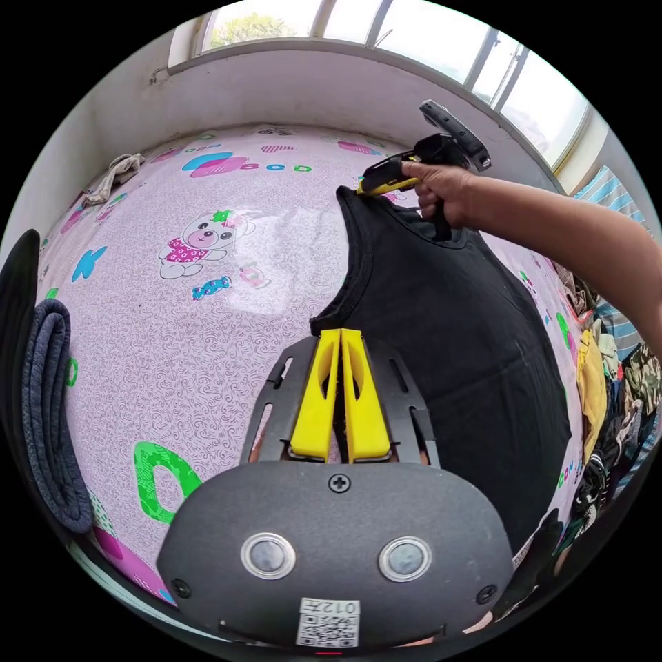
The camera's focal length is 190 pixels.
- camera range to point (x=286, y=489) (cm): 4.5
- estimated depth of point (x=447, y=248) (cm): 34.2
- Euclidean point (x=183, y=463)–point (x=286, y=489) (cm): 19.1
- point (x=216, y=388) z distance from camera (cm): 17.6
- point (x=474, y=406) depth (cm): 22.0
